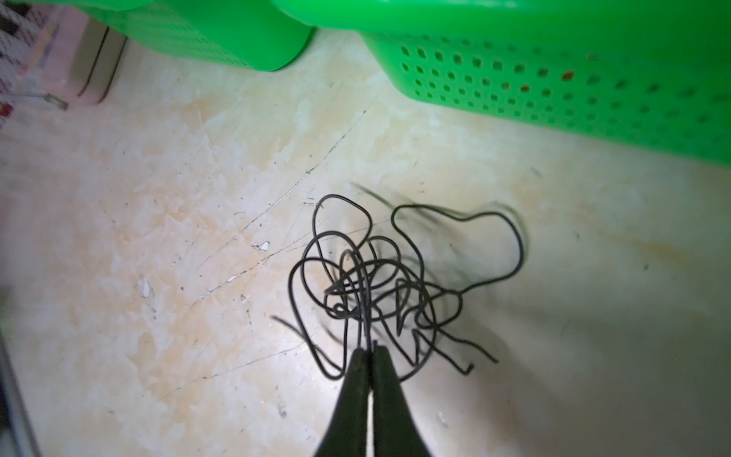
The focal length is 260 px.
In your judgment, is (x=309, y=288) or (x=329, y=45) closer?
(x=309, y=288)

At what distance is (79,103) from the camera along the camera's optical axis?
293 mm

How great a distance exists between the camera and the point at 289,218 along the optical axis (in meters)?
0.175

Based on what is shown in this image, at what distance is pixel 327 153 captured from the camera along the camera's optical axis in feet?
0.574

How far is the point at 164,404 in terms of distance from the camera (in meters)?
0.180

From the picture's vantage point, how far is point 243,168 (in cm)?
19.8

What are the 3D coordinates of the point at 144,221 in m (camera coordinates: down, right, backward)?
(-0.002, -0.200, -0.225)

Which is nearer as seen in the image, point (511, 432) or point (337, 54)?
point (511, 432)

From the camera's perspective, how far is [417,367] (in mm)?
132

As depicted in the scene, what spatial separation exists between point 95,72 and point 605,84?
0.435 metres

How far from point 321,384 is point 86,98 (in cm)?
38.2

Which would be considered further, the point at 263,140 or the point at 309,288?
the point at 263,140

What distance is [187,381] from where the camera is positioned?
0.178m

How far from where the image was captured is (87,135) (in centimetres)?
28.6

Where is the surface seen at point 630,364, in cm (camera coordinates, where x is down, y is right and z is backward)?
(5.5, 10.8, -10.6)

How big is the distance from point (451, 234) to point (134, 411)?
255 mm

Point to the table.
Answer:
[158,198]

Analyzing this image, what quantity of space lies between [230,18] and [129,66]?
0.791ft
